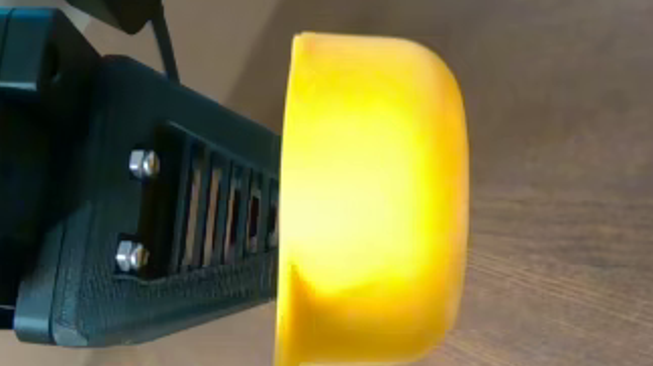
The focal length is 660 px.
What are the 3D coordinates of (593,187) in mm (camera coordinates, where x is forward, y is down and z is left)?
(338, 2, -129)

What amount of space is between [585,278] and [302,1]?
62.4 cm

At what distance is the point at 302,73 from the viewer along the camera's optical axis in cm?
11.1

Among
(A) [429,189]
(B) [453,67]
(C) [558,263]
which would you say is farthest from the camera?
(B) [453,67]

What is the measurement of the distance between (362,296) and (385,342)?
0.011 meters

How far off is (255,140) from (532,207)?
9.69 inches

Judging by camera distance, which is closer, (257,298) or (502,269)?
(257,298)

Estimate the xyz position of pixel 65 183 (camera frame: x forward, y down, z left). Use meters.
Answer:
(0.139, 0.000, 0.058)

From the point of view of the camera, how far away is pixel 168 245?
14.6 cm

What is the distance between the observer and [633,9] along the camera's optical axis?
377mm

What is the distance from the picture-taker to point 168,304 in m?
0.139

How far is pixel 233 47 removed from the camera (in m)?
0.912

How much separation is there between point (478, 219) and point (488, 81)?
0.107 metres

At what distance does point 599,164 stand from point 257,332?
295 millimetres

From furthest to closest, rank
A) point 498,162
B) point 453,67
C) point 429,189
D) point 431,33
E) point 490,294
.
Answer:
point 431,33
point 453,67
point 498,162
point 490,294
point 429,189

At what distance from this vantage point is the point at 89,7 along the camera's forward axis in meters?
0.169

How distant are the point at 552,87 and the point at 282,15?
0.566m

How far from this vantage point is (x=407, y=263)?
10.5 centimetres

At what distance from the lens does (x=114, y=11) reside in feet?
0.557

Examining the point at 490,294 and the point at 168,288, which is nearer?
the point at 168,288

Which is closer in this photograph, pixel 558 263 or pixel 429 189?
pixel 429 189

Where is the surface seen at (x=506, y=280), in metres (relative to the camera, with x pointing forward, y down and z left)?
(0.351, 0.050, -0.091)

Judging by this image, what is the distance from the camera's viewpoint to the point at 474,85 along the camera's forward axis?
459 millimetres
